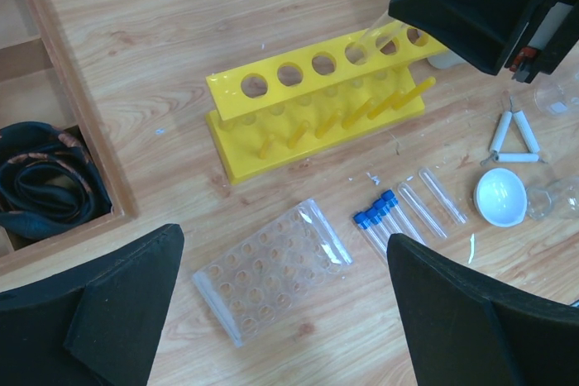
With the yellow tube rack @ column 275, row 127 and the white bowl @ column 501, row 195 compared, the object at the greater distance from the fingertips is the white bowl.
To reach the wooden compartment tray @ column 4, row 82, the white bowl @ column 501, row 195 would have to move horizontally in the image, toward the left.
